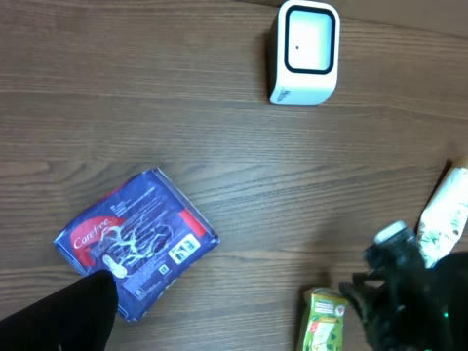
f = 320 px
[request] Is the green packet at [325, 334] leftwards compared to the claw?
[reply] Nope
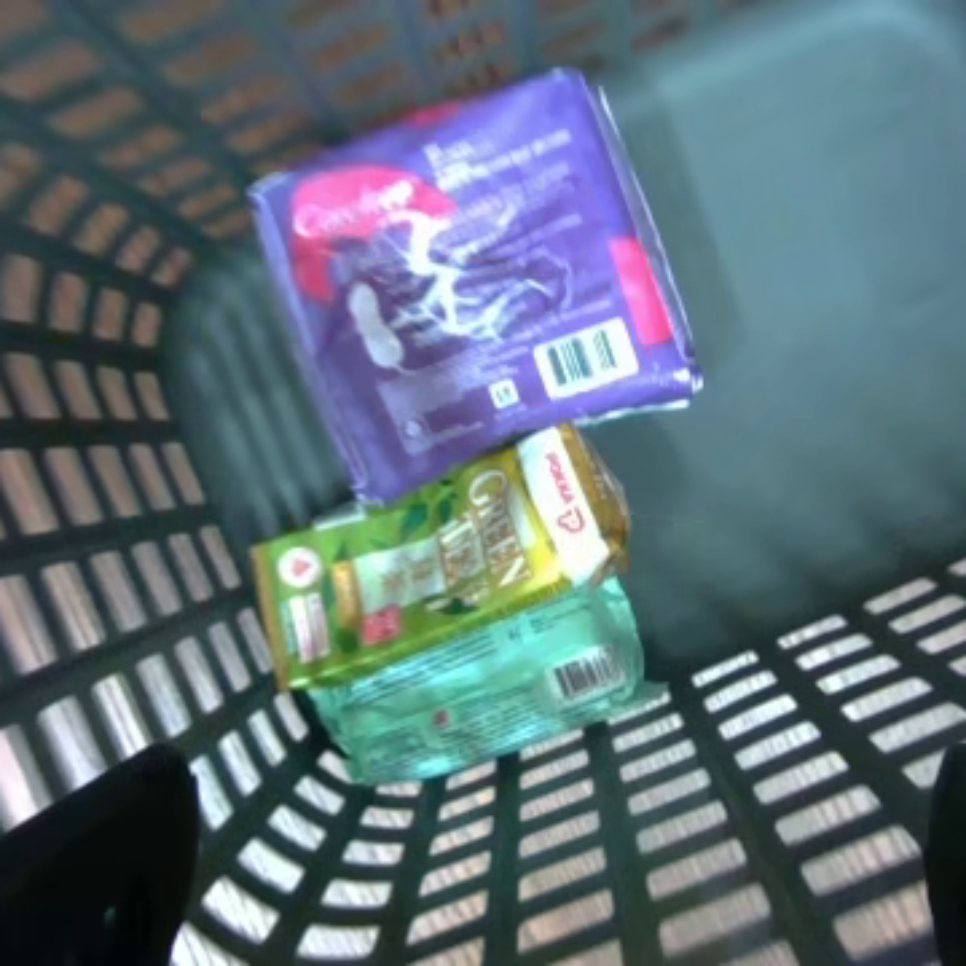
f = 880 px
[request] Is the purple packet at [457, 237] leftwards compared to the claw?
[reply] Yep
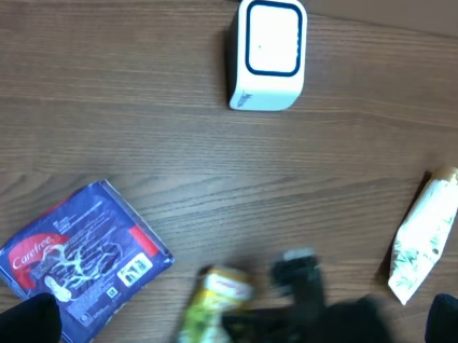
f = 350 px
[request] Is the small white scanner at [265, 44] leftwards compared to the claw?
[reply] Nope
